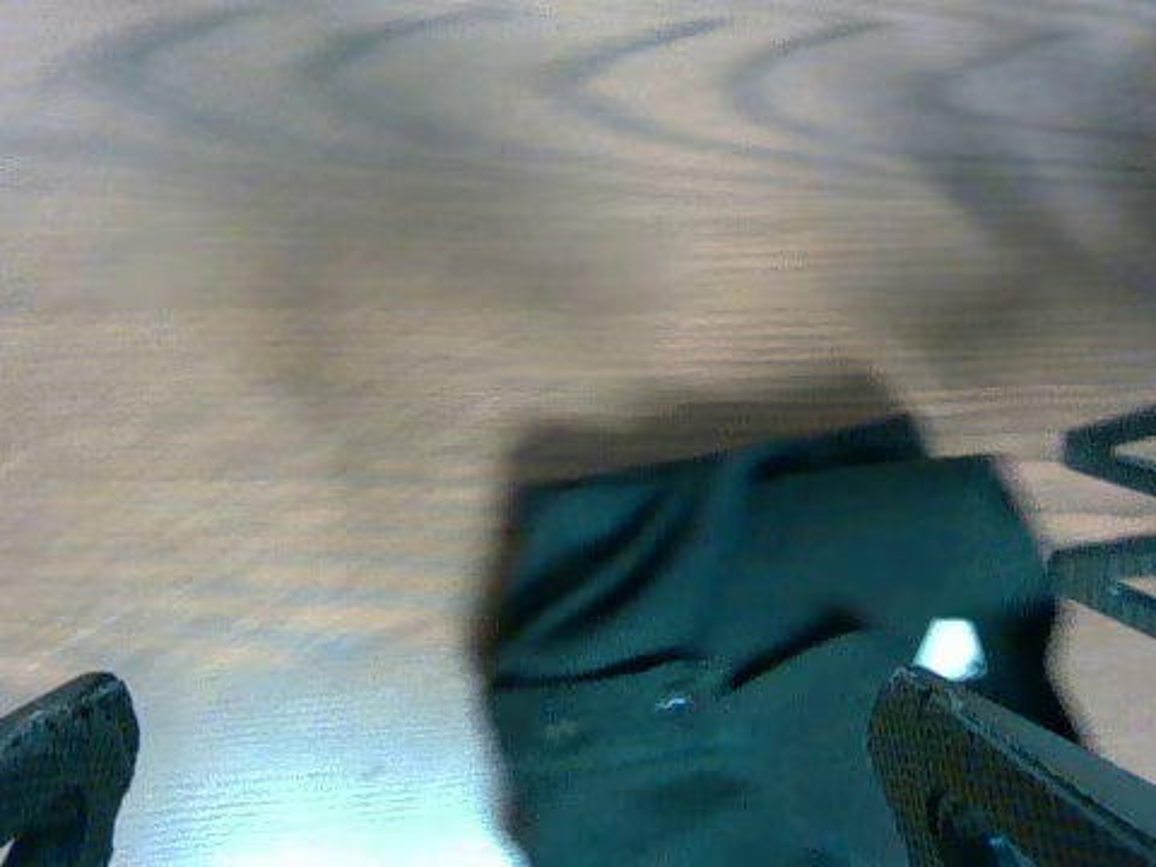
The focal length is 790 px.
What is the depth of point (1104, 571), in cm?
22.3
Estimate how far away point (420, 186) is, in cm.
34.7
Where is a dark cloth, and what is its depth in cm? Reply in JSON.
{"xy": [733, 581], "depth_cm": 31.9}
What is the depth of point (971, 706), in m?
0.08
